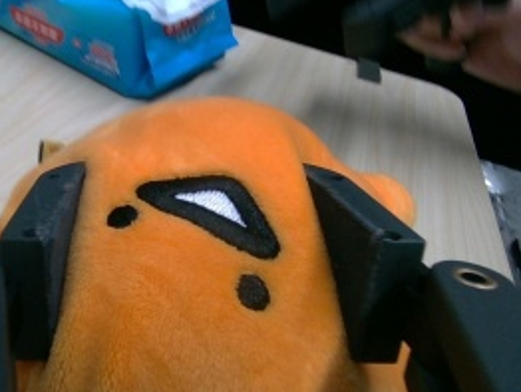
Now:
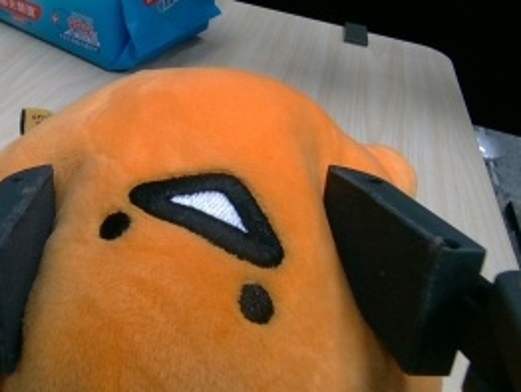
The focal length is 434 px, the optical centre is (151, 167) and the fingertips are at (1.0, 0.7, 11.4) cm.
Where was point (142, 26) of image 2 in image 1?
[161, 56]
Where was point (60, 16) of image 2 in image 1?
[82, 42]
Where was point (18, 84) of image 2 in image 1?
[38, 105]
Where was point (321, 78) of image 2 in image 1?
[334, 114]
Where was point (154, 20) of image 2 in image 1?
[172, 51]
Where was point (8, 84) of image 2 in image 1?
[29, 105]
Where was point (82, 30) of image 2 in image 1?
[102, 57]
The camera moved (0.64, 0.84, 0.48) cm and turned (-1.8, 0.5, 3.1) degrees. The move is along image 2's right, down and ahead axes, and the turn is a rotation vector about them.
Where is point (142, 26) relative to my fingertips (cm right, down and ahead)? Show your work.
Same point in image 1: (161, 56)
Lens distortion: small
Without the rotation = (161, 56) rotated by (1.8, -0.5, -3.1) degrees = (151, 41)
Disparity in y = 41 - 26 = 15 px
Pixels from centre = 41 - 167 = -126 px
Depth = (focal length × move down - pixels from centre × move ahead) / disparity = (434 × 0.84 - (-126) × 0.48) / 15 = (364.56 - (-60.48)) / 15 = 425.04 / 15 = 28.3 cm
Right of the camera = (x - centre x) × depth / focal length = (142 - 151) × 28.3 / 434 = -0.6 cm
Down from the camera = (y - centre y) × depth / focal length = (26 - 167) × 28.3 / 434 = -9.2 cm
Offset = (right, down, depth) - fingertips = (-0.6, -9.2, 28.3) - (1.0, 0.7, 11.4) = (-1.6, -9.9, 16.9) cm
Between the fingers? no
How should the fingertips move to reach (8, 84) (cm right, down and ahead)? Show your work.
Same point in image 1: (29, 105)
Lens distortion: small
Without the rotation = (29, 105) rotated by (1.8, -0.5, -3.1) degrees = (21, 98)
Disparity in y = 98 - 84 = 14 px
Pixels from centre = 98 - 167 = -69 px
Depth = (focal length × move down - pixels from centre × move ahead) / disparity = (434 × 0.84 - (-69) × 0.48) / 14 = (364.56 - (-33.12)) / 14 = 397.68 / 14 = 28.4 cm
Right of the camera = (x - centre x) × depth / focal length = (8 - 151) × 28.4 / 434 = -9.4 cm
Down from the camera = (y - centre y) × depth / focal length = (84 - 167) × 28.4 / 434 = -5.4 cm
Offset = (right, down, depth) - fingertips = (-9.4, -5.4, 28.4) - (1.0, 0.7, 11.4) = (-10.4, -6.1, 17.0) cm
Between the fingers? no
